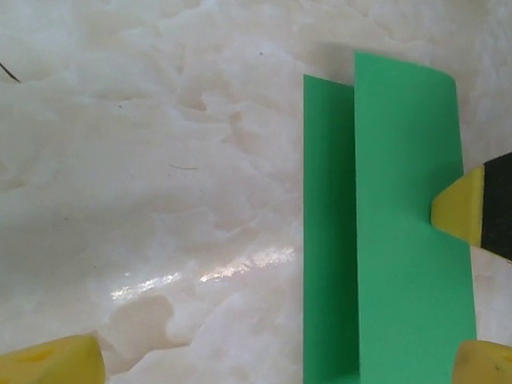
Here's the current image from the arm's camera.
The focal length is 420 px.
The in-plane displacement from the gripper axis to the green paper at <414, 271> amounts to 0.065 meters to the right and 0.042 meters down.
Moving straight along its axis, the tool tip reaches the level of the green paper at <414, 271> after 0.095 meters.
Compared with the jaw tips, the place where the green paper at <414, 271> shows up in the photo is higher.
